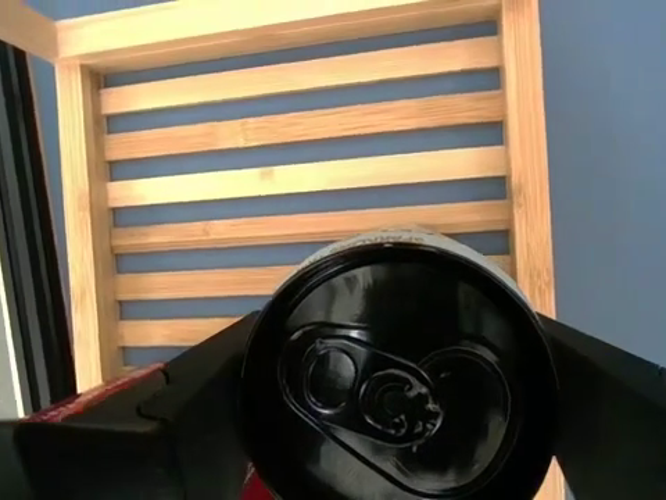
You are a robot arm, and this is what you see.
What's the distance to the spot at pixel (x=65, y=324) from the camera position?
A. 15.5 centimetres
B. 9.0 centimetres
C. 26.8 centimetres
C.
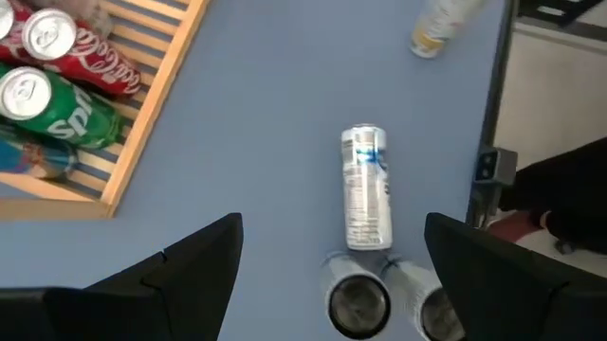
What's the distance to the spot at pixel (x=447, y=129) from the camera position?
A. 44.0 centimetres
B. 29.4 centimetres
A.
